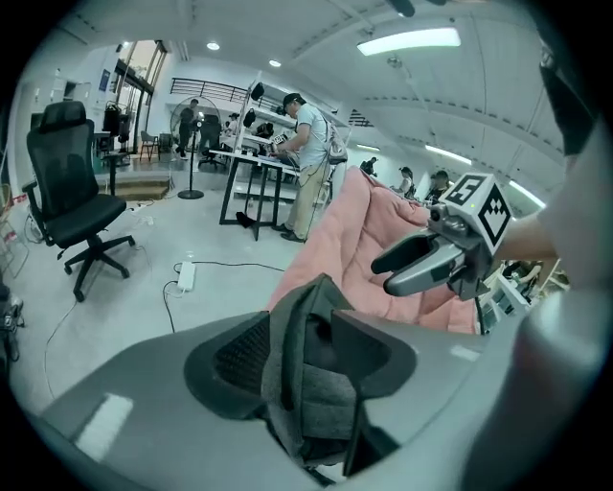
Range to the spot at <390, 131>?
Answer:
3.340 meters.
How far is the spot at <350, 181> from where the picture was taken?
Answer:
0.493 meters.
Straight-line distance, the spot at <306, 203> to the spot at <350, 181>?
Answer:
0.936 meters.
